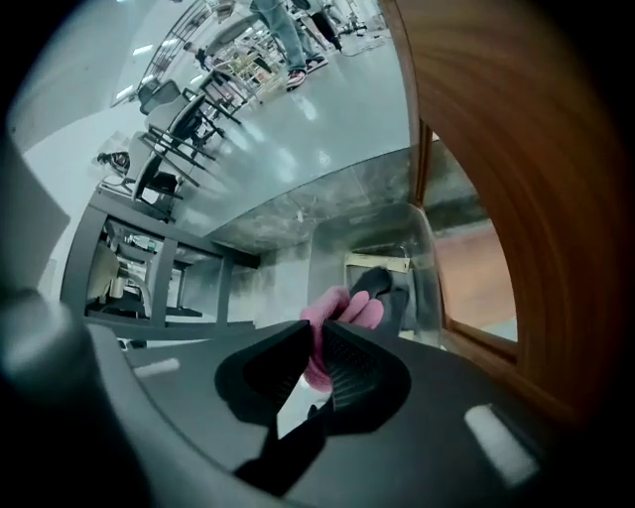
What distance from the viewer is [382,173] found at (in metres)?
0.31

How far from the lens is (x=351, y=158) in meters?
0.30

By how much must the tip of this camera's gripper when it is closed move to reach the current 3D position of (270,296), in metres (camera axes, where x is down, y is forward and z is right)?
(0.193, 0.575, -0.222)

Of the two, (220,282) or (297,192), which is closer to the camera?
(297,192)

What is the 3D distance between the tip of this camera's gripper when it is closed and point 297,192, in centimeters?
32.7

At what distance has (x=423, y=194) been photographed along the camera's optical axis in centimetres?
28.5

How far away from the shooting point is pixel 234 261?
64.2 cm

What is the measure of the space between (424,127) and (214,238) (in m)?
0.74

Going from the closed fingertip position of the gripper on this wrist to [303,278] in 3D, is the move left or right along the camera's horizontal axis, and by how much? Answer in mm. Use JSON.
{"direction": "left", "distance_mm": 56}

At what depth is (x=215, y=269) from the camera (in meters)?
0.64

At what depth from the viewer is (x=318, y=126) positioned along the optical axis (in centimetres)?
41.7

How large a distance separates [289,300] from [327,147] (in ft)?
1.95

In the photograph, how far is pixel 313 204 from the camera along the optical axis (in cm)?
42.0

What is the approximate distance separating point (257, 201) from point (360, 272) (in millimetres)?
419

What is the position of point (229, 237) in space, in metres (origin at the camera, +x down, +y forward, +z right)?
(-0.033, 0.578, -0.373)

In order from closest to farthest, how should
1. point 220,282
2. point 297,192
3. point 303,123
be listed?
point 297,192
point 303,123
point 220,282

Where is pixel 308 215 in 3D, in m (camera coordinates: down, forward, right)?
(-0.096, 0.472, -0.031)

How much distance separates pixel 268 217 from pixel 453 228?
25.04 inches

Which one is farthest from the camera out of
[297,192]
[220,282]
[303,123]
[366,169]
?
[220,282]

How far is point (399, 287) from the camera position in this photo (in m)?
0.44

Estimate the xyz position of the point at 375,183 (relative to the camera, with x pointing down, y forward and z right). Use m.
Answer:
(-0.155, 0.341, 0.144)

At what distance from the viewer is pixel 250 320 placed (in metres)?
0.66

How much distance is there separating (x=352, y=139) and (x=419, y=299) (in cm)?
49.1

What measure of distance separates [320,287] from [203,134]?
2.50m

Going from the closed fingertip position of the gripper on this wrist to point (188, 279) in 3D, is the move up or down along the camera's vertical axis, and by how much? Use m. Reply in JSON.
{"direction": "down", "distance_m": 0.175}

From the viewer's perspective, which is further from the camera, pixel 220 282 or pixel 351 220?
pixel 220 282

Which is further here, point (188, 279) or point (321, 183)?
point (188, 279)
